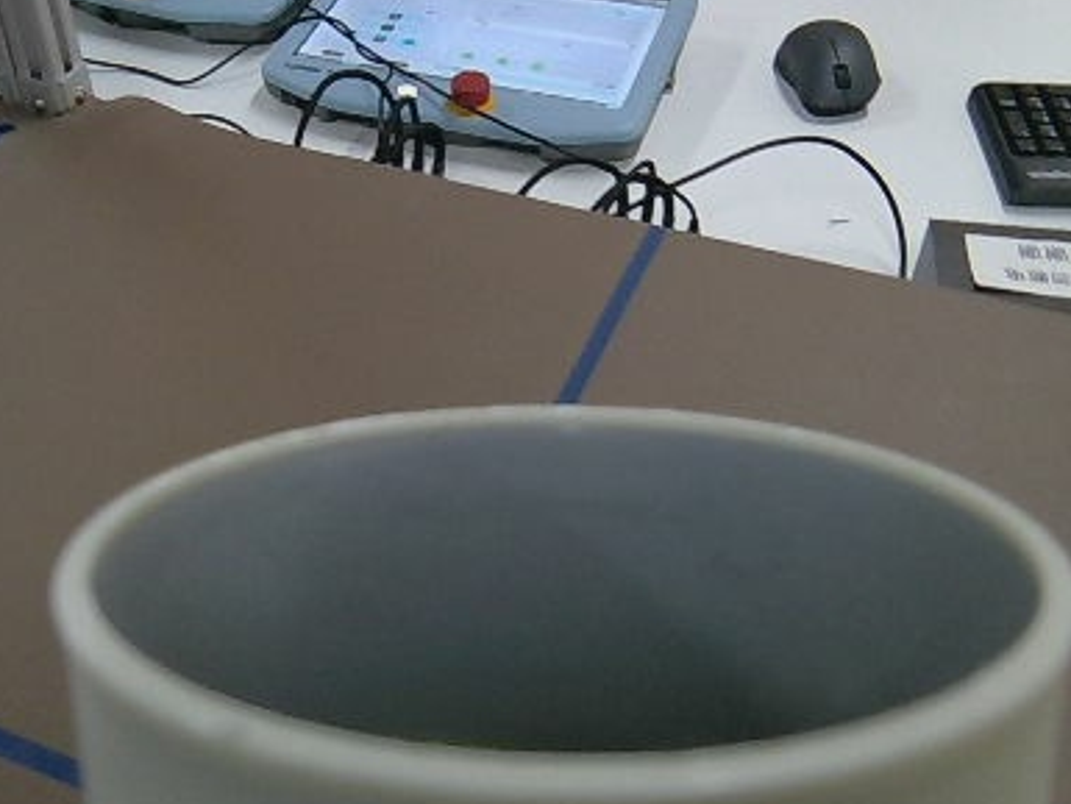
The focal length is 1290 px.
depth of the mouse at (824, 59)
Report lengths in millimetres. 965 mm
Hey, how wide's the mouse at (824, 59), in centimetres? 6.6 cm
